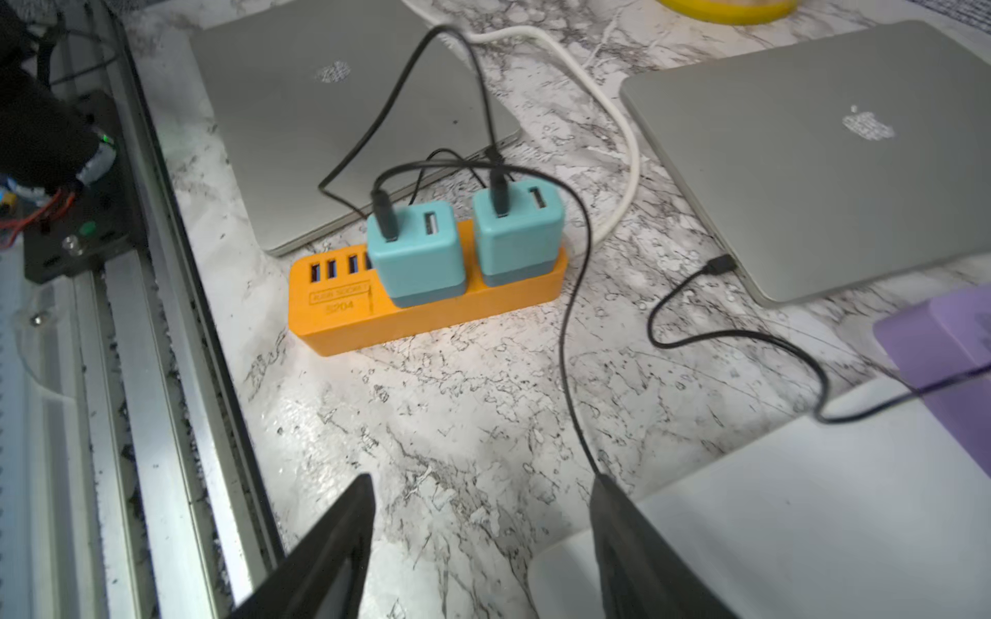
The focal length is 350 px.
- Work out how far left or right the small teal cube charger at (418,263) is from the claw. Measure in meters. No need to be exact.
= left by 0.03
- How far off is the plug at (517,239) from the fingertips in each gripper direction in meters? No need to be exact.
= right by 0.01, up by 0.04, forward by 0.10
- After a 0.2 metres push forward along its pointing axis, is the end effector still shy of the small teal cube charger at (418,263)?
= no
